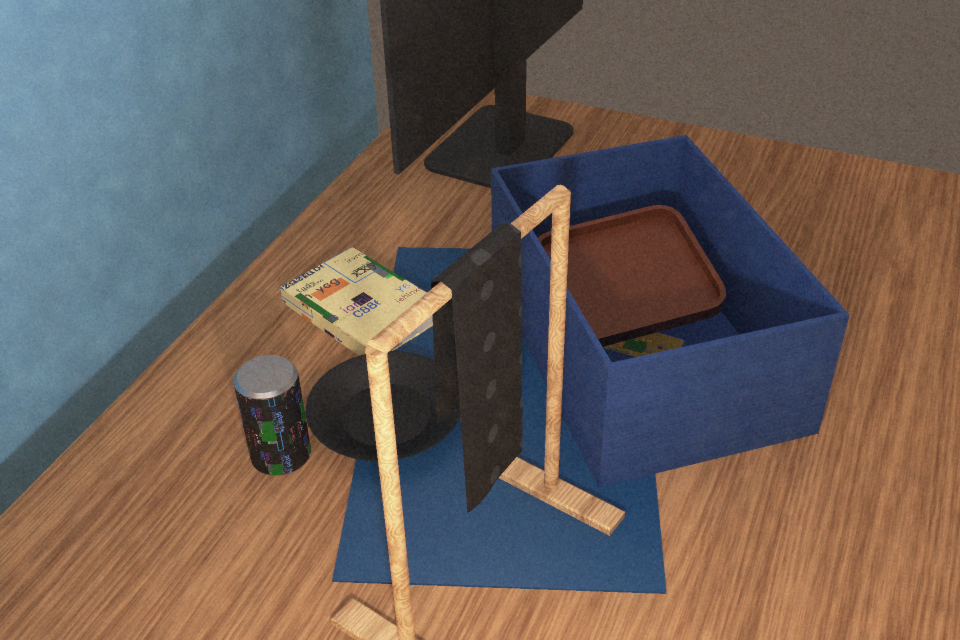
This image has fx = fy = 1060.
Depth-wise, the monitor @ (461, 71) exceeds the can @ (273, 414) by 0.4 meters.
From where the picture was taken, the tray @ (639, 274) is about 1.3 meters away.
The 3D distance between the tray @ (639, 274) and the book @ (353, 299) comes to 0.4 meters.
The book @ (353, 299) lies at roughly 1.3 meters from the camera.
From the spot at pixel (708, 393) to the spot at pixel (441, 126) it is 0.6 meters.
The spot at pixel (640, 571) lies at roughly 1.0 meters from the camera.
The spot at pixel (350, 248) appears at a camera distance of 1.4 meters.
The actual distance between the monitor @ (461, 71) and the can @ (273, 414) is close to 0.6 meters.
